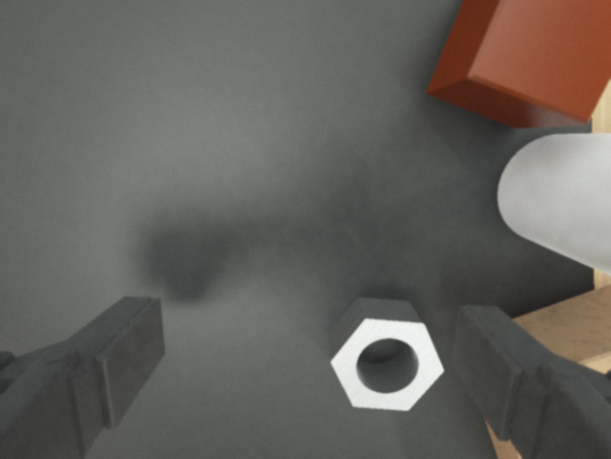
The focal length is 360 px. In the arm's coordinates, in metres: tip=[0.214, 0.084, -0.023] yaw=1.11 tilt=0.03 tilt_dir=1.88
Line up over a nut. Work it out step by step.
Nut: pixel (392, 374)
Spot straight below the gripper: (307, 296)
Gap right in the picture ≈ 0.031 m
Gap up in the picture ≈ -0.026 m
Picture right, in the arm's axes = (cos(yaw), sin(yaw)) = (cos(1.11), sin(1.11)) = (0.445, 0.896)
Picture up, in the arm's axes = (-sin(yaw), cos(yaw)) = (-0.896, 0.445)
Move = gap right × picture right + gap up × picture up = 0.031 × (0.445, 0.896) + (-0.026) × (-0.896, 0.445) = (0.037, 0.016) m
Goal = tip + move = (0.214, 0.084) + (0.037, 0.016) = (0.251, 0.100) m
Length of the move = √(0.037² + 0.016²) = 0.040 m
Lined up already (within 0.02 m)? 0.040 ≥ 0.02, so no
